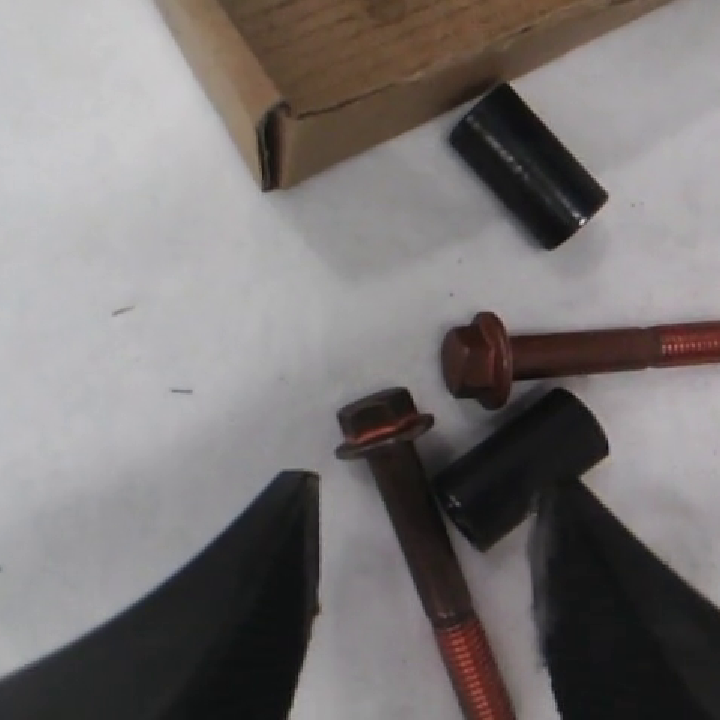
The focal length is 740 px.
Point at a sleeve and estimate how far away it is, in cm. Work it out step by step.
Pixel: (519, 470)
Endpoints: (452, 520), (590, 411)
Apparent size = √((590 - 452)² + (520 - 411)²) = 176 px
Actual size ≈ 3.6 cm
Depth = focal length · actual size / apparent size = 740 · 3.6 / 176 = 15.1 cm
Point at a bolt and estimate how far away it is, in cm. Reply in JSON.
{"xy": [392, 480], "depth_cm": 14.6}
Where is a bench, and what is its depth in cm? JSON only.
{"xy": [122, 300], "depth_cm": 14.9}
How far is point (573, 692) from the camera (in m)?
0.096
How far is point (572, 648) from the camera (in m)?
0.097
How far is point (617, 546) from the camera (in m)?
0.092
